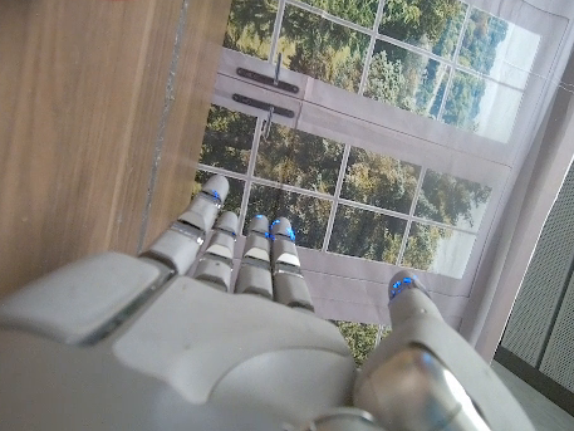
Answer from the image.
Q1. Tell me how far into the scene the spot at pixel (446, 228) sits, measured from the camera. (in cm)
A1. Looks like 68.0 cm.

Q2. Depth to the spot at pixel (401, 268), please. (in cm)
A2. 68.2 cm from the camera.

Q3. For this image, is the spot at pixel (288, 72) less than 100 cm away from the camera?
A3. Yes.

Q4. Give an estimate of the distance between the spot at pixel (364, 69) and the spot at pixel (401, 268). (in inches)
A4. Around 17.1 in, point to point.

